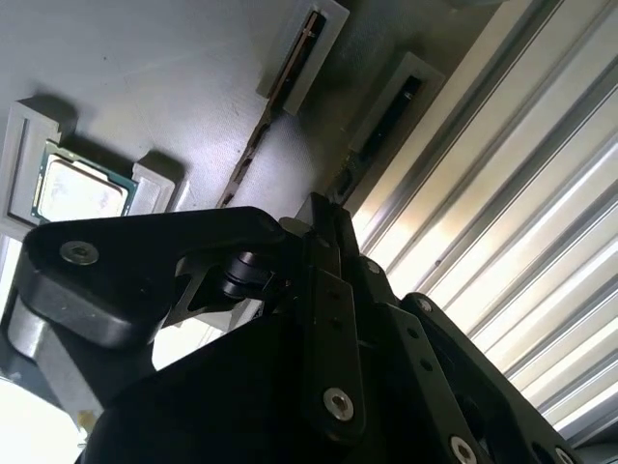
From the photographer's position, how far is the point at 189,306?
97mm

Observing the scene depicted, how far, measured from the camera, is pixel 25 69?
0.144 meters

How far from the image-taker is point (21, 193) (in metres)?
0.159

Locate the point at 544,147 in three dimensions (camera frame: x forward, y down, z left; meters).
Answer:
(0.158, -0.035, -0.098)

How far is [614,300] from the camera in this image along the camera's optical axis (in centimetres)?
19.3

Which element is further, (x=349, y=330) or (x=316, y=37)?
(x=316, y=37)

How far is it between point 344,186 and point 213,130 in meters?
0.058

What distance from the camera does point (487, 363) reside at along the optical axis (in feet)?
0.319

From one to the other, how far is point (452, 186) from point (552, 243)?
0.059m

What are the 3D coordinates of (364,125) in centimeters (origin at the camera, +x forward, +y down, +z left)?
(14.3, -4.0, -2.1)

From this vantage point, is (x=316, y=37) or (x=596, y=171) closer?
(x=316, y=37)

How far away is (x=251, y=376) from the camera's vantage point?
0.232 feet

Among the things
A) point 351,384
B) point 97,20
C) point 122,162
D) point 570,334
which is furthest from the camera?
point 570,334

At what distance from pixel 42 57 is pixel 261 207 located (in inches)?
3.94

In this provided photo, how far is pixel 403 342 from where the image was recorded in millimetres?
84

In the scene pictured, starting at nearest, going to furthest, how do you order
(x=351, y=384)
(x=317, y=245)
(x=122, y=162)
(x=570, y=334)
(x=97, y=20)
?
1. (x=351, y=384)
2. (x=317, y=245)
3. (x=97, y=20)
4. (x=122, y=162)
5. (x=570, y=334)

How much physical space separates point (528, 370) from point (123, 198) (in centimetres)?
23.2

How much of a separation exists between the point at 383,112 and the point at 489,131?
2.01 inches

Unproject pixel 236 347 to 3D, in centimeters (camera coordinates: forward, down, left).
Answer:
(7.6, 2.3, 1.4)

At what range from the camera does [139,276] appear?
7.5 centimetres

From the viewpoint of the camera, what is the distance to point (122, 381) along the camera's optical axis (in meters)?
0.065

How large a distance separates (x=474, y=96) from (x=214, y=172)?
0.109 metres
